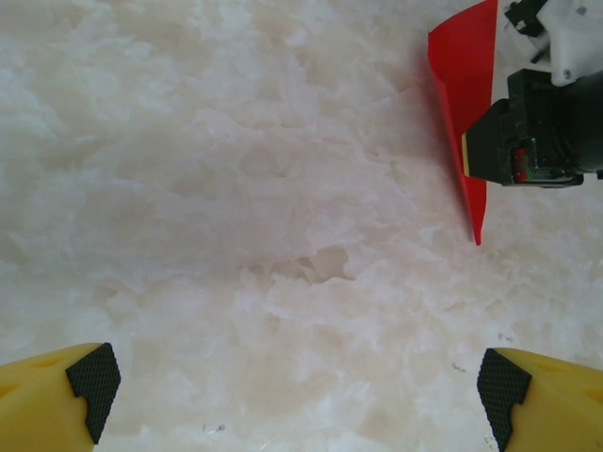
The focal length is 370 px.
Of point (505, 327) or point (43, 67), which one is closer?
point (43, 67)

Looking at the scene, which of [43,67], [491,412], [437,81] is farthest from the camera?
[437,81]

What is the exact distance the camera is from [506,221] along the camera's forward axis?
336 mm

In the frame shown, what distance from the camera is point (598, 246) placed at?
360mm

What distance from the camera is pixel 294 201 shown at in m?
0.28

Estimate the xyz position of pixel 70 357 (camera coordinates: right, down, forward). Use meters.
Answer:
(-0.050, 0.028, 0.081)

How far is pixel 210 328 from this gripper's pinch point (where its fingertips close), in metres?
0.16

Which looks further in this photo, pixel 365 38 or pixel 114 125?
pixel 365 38

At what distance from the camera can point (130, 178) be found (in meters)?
0.25

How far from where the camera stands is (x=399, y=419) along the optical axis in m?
0.26

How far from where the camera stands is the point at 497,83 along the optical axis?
1.265 ft

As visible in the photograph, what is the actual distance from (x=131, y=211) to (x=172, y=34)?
0.501 ft

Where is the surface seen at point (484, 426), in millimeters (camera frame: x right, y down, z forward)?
(142, 147, 274)

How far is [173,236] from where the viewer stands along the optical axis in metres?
0.25

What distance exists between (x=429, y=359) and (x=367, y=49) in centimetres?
27.9

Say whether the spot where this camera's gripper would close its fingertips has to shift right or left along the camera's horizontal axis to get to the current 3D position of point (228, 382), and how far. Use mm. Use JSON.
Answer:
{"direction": "left", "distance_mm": 43}

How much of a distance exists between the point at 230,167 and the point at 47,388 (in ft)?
0.72

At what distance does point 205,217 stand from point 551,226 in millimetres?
320

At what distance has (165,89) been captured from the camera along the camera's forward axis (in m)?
0.28

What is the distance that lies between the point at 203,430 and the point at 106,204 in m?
0.16

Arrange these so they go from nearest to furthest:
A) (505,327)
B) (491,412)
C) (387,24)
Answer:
1. (491,412)
2. (505,327)
3. (387,24)

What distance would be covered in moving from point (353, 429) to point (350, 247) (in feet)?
0.42

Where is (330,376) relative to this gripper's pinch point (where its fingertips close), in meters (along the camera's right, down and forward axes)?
(0.023, 0.067, 0.160)

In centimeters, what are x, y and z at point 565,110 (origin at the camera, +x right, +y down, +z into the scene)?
(15.7, -6.9, 21.3)

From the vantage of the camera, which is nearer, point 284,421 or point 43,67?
point 284,421

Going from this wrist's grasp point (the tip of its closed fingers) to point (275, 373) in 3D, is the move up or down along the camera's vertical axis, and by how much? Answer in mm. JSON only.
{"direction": "down", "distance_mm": 61}

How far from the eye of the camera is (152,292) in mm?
238
